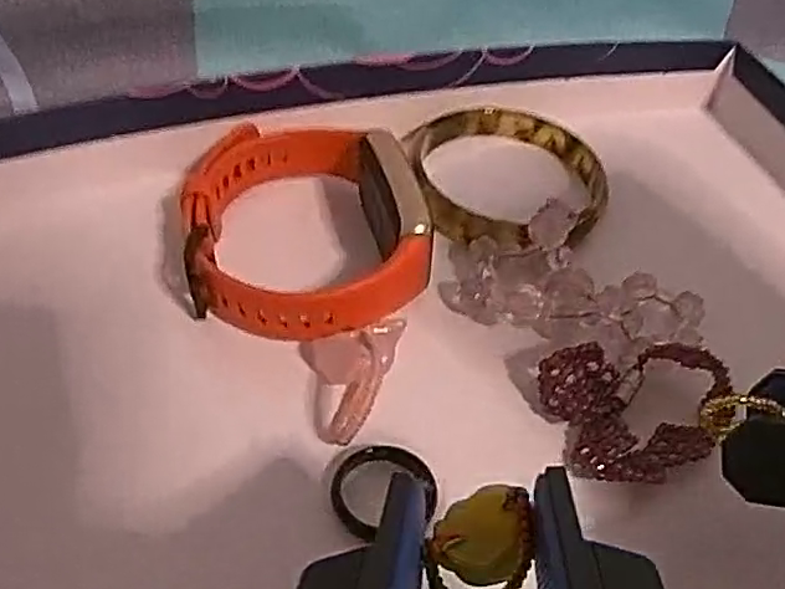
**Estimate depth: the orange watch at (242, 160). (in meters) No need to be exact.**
0.20 m

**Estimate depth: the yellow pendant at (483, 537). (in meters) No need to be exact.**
0.12 m

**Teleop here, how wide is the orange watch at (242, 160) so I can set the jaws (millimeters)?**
59 mm

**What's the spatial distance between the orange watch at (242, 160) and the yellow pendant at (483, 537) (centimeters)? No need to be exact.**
13 cm

